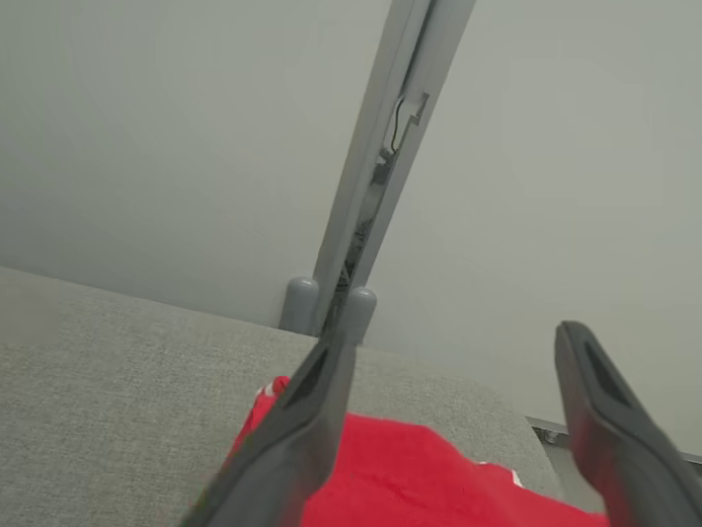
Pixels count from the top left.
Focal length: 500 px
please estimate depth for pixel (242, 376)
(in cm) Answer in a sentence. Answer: The estimated depth of pixel (242, 376) from the camera is 33.7cm.
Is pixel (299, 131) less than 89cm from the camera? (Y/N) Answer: Y.
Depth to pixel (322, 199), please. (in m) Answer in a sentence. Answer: From the lens, pixel (322, 199) is about 0.603m away.
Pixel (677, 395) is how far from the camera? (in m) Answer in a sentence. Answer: The range from the camera to pixel (677, 395) is 0.719m.
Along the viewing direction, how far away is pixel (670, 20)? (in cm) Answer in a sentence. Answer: The distance between the lens and pixel (670, 20) is 47.3cm.
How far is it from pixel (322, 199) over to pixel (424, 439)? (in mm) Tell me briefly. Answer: Straight-line distance, pixel (322, 199) to pixel (424, 439): 418mm.
